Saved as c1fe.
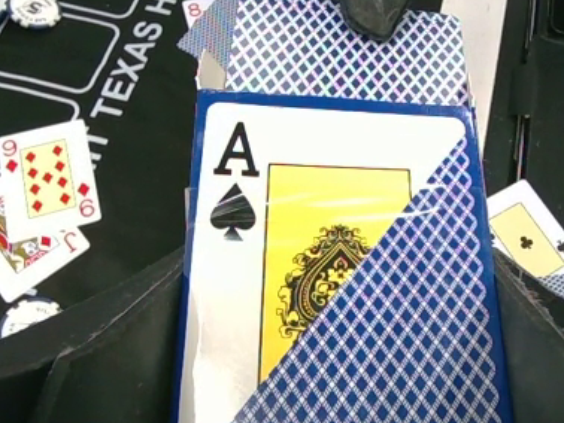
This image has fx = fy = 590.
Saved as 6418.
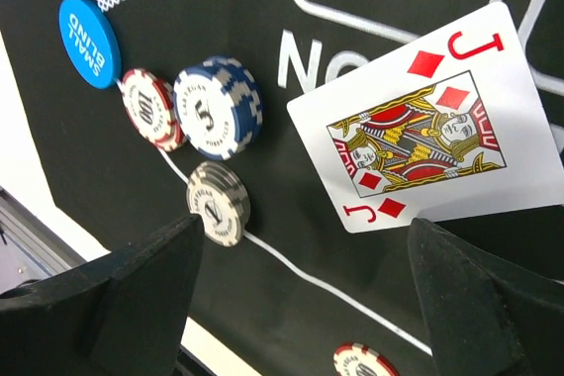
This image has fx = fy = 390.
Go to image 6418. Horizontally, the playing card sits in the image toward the right.
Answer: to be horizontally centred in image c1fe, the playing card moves right.
